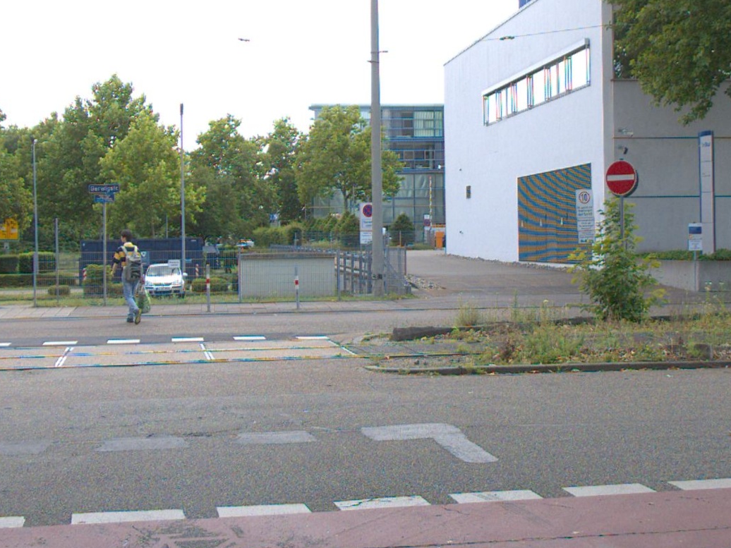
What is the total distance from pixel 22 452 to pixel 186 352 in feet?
25.8

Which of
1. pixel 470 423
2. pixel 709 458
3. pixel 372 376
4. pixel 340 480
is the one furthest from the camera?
pixel 372 376

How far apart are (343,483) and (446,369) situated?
6.02 metres

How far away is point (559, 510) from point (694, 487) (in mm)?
1042

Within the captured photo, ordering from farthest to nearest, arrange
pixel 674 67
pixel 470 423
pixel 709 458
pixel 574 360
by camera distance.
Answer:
pixel 674 67 → pixel 574 360 → pixel 470 423 → pixel 709 458

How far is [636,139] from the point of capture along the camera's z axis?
123 feet

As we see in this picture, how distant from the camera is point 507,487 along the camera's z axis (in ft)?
23.1

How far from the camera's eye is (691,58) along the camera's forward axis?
29153 mm

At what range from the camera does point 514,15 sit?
1861 inches

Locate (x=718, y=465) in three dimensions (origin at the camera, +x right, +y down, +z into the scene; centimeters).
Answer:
(235, 122, 764)

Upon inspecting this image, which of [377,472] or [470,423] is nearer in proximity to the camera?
[377,472]

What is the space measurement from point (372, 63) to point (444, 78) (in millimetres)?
30580

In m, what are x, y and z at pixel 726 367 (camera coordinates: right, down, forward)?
(4.22, 1.04, 13.40)

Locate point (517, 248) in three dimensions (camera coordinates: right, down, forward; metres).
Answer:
(6.34, -1.01, 47.73)

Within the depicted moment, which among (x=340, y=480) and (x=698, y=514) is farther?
(x=340, y=480)

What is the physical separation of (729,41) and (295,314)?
44.5ft

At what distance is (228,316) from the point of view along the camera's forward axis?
2440 centimetres

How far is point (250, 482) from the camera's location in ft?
23.8

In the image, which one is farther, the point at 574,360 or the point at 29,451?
the point at 574,360

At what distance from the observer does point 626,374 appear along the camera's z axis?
12.8m

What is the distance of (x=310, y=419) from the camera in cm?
970

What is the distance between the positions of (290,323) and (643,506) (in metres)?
16.1

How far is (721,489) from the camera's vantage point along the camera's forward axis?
693cm
